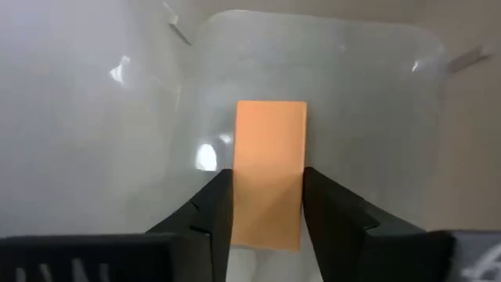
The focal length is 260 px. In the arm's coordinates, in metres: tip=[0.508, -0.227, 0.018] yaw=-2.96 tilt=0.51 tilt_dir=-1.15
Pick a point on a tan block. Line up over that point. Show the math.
Tan block: pixel (269, 169)
Spot straight below the gripper: (273, 183)
Error right in the picture ≈ -0.001 m
Error up in the picture ≈ 0.006 m
Picture right, in the arm's axes = (cos(yaw), sin(yaw)) = (cos(-2.96), sin(-2.96)) = (-0.984, -0.181)
Picture up, in the arm's axes = (-sin(yaw), cos(yaw)) = (0.181, -0.984)
Move = error right × picture right + error up × picture up = -0.001 × (-0.984, -0.181) + 0.006 × (0.181, -0.984) = (0.002, -0.006) m
Target = tip + move = (0.508, -0.227) + (0.002, -0.006) = (0.510, -0.233) m
Distance to move = √(0.002² + (-0.006)²) = 0.006 m
Lined up to begin with (within 0.02 m)? 0.006 < 0.02, so yes
